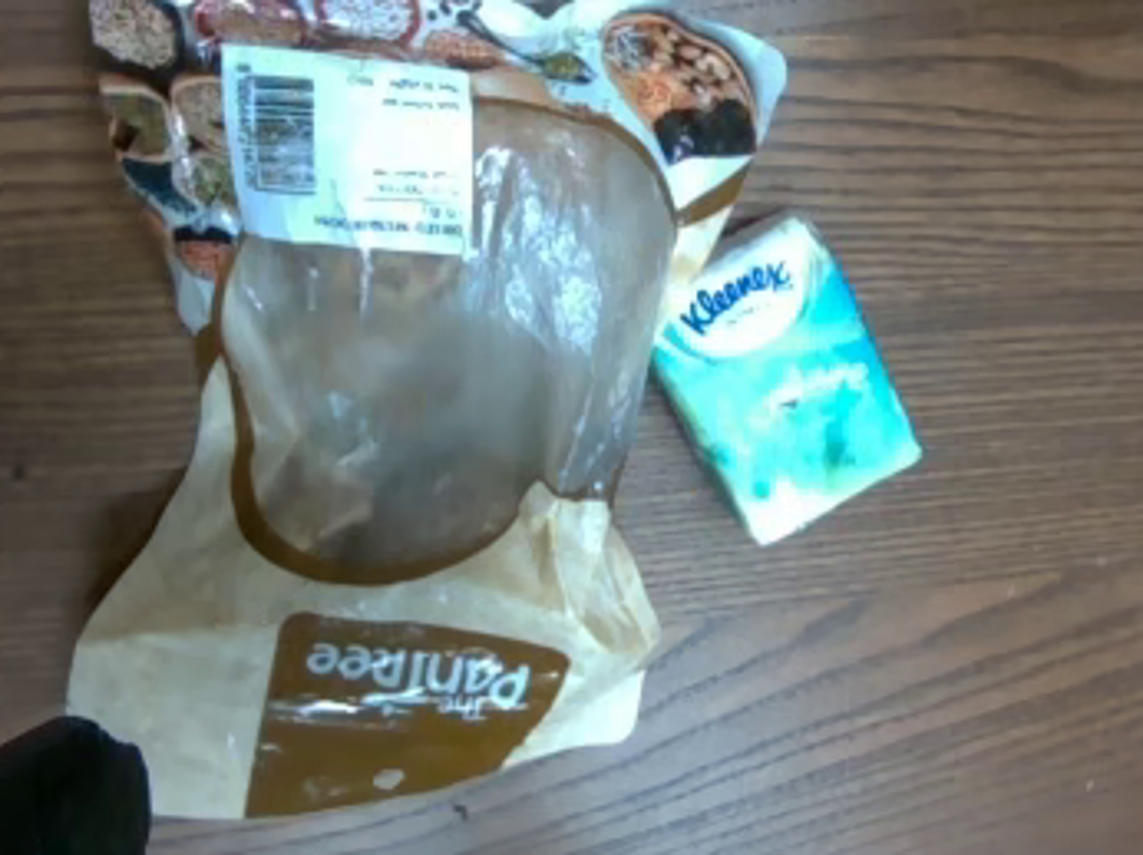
Q: is the bag at (434, 170) left or right of the Kleenex tissue pack in this picture?
A: left
Q: In this photo, which way must the bag at (434, 170) travel vertically to reach the Kleenex tissue pack: up or down?
A: down
Q: Would the Kleenex tissue pack be too wide for fingers opened to 8 centimetres?
A: No.
